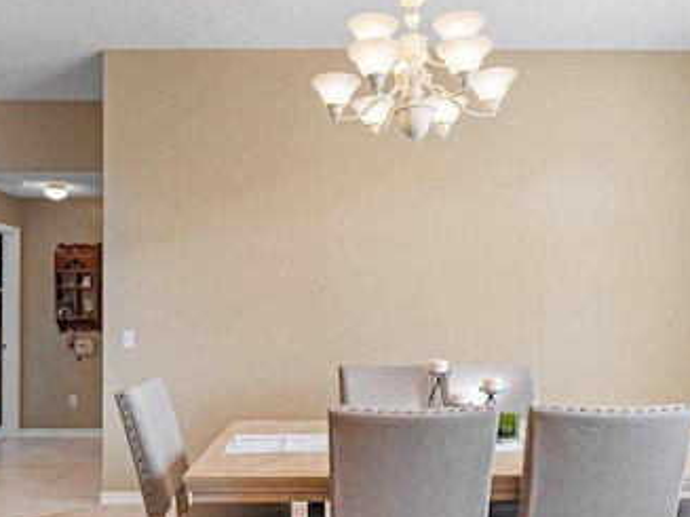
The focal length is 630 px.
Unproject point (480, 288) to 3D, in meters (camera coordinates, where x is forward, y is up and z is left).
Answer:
(4.05, -0.20, -0.86)

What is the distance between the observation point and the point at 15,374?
6267mm

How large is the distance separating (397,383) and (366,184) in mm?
1500

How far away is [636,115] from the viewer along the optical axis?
13.6 feet

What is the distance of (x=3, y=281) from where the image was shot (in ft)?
20.9

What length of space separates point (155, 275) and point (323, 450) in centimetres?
215

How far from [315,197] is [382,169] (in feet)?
1.52

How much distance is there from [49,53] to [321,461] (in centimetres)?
337

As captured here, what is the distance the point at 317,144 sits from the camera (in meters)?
4.10

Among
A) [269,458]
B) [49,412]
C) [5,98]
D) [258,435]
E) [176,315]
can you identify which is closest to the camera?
[269,458]

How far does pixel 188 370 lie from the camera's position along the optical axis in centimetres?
399

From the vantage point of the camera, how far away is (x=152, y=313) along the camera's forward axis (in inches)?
158

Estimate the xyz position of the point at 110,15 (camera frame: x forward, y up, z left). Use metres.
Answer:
(3.66, 1.35, 1.31)

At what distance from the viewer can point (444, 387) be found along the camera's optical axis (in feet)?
9.36

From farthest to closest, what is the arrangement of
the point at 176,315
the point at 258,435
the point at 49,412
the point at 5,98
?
the point at 49,412 → the point at 5,98 → the point at 176,315 → the point at 258,435

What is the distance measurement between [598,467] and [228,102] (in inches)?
125

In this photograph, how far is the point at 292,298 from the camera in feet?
13.2

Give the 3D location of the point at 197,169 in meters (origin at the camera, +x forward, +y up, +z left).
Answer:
(4.08, 0.55, 0.94)

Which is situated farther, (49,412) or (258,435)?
(49,412)

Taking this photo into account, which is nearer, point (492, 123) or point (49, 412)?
point (492, 123)

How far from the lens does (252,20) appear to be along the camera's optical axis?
373 cm

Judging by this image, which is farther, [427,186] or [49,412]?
[49,412]

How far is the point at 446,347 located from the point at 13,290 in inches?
182
